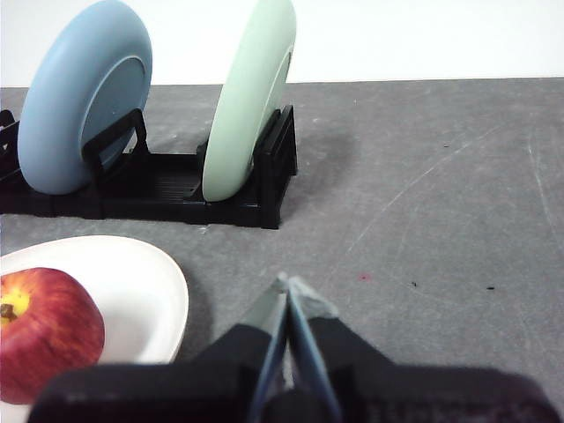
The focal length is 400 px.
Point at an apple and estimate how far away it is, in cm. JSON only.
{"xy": [54, 334], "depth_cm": 20.5}
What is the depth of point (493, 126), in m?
0.525
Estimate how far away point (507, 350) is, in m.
0.247
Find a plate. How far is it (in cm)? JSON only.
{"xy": [92, 77], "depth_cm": 32.7}
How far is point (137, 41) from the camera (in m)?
0.377
